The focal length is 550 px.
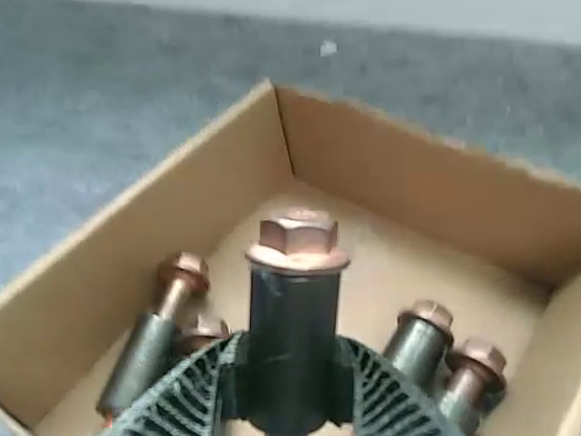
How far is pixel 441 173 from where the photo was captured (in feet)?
0.683

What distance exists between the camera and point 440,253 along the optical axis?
224 millimetres

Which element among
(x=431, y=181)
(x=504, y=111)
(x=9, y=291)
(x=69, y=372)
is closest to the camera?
(x=9, y=291)

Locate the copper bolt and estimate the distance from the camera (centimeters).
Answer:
(298, 240), 10.0 centimeters

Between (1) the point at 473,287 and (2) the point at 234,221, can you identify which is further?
(2) the point at 234,221

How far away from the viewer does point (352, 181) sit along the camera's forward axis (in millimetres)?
239

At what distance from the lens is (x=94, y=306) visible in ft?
0.628

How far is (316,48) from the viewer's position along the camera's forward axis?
0.348 metres

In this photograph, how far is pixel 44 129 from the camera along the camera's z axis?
1.051ft

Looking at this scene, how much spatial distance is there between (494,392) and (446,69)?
202mm

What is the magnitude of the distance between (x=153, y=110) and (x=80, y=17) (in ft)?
0.458

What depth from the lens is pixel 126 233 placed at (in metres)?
0.193

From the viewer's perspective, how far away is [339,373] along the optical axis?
0.357ft

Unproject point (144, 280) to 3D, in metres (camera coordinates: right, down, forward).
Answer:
(-0.054, 0.023, 0.208)

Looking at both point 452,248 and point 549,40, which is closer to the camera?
point 452,248

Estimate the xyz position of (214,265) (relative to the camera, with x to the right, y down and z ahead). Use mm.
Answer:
(-32, 20, 233)

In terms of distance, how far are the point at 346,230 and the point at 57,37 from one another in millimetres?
272

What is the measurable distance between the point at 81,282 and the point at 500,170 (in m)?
0.147
